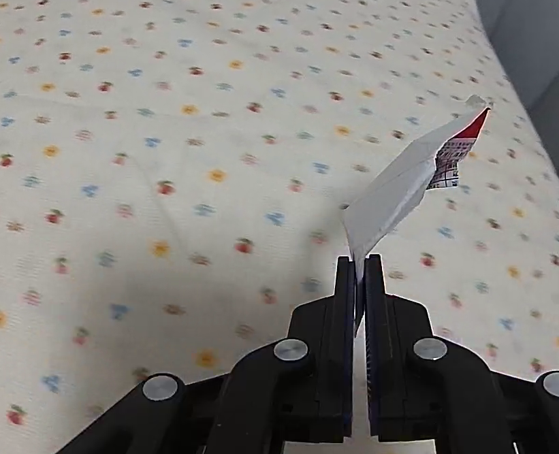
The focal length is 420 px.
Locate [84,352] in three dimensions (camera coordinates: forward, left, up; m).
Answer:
(0.143, 0.075, -0.049)

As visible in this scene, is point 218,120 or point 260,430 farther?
point 218,120

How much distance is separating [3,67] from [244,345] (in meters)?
0.217

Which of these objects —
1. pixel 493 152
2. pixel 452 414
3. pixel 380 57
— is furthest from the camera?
pixel 380 57

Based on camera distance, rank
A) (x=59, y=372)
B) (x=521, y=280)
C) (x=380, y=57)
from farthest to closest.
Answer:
1. (x=380, y=57)
2. (x=521, y=280)
3. (x=59, y=372)

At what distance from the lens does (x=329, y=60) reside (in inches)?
10.72

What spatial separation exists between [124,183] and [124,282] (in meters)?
0.049

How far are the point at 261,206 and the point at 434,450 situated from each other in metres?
0.132

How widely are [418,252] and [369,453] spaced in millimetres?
101

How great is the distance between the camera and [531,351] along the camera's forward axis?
17.6 centimetres

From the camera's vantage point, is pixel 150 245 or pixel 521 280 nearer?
pixel 150 245

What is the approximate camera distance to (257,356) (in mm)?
82

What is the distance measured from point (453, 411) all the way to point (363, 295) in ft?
0.159

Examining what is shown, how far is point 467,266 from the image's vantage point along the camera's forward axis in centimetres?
19.9

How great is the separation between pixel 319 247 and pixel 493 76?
0.848 ft

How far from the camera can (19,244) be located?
158 mm

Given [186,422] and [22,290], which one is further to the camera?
[22,290]

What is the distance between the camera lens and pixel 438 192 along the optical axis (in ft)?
0.734

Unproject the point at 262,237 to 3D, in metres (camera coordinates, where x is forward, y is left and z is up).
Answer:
(0.186, 0.008, -0.005)

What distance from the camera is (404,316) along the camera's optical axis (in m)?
0.094

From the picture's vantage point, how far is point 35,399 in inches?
5.06

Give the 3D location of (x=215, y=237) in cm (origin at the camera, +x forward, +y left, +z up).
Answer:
(18.2, 2.8, -0.5)

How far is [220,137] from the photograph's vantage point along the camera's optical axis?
0.696 ft
